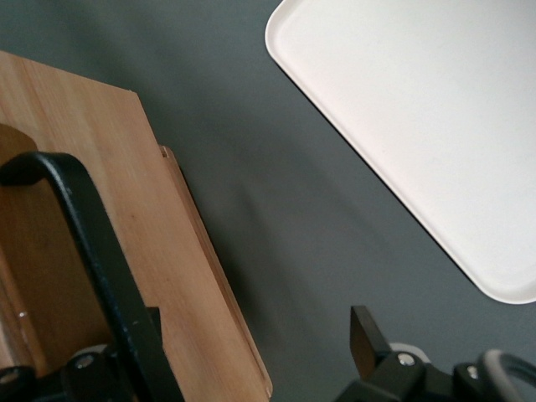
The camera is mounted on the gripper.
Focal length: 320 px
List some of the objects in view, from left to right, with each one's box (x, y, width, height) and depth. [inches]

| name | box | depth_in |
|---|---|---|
| wooden box | [0, 52, 271, 350] | 4.8 |
| white tray | [265, 0, 271, 304] | 12.3 |

